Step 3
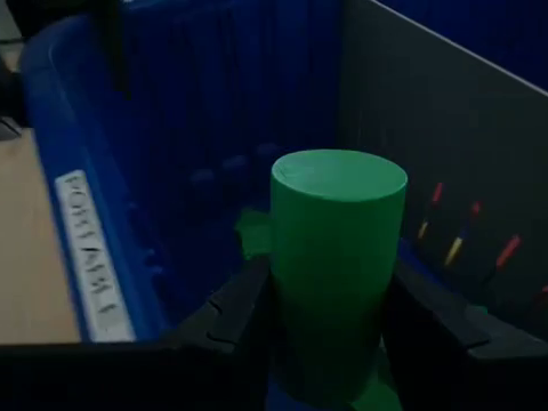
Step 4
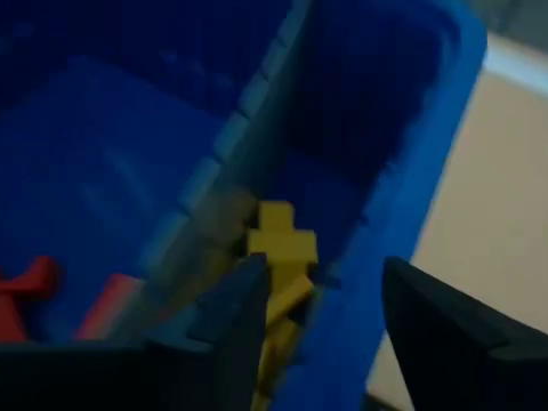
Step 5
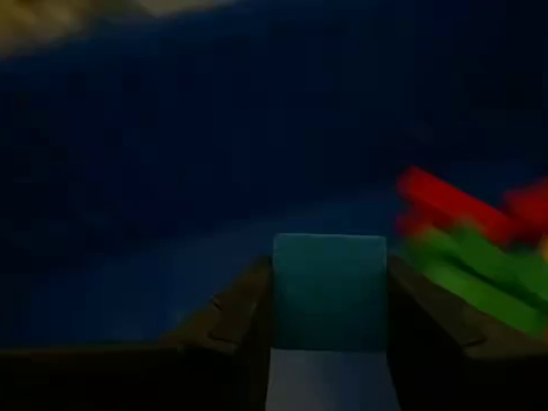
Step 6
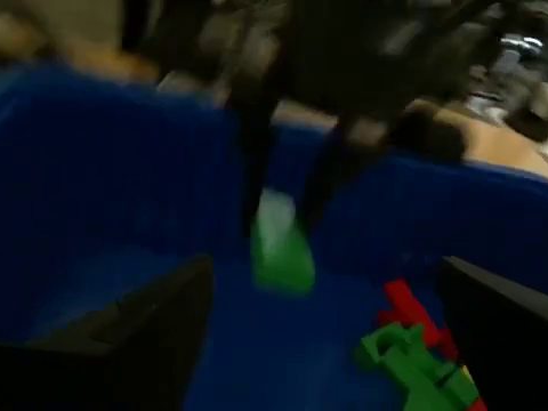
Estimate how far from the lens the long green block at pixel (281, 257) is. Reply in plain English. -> Maybe 20 cm.
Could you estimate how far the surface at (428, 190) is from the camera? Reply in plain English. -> Roughly 39 cm.
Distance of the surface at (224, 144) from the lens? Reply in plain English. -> It's roughly 35 cm from the lens.
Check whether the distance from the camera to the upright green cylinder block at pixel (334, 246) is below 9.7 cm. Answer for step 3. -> Yes.
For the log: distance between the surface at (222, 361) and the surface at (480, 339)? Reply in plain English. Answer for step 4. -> Roughly 4 cm.
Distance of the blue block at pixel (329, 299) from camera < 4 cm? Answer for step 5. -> No.
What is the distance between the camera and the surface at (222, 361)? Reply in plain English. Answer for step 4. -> Approximately 6 cm.
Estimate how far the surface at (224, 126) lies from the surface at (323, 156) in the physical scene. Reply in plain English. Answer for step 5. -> My estimate is 9 cm.
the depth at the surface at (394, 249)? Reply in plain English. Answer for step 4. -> Roughly 13 cm from the viewpoint.
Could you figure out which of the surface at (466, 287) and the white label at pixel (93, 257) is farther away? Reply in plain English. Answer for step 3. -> The surface at (466, 287) is the farther one.
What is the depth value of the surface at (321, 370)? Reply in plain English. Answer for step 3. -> About 9 cm from the camera.
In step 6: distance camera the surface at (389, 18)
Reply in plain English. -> It's 14 cm away.
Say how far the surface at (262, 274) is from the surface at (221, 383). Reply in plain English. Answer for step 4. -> It's about 3 cm.
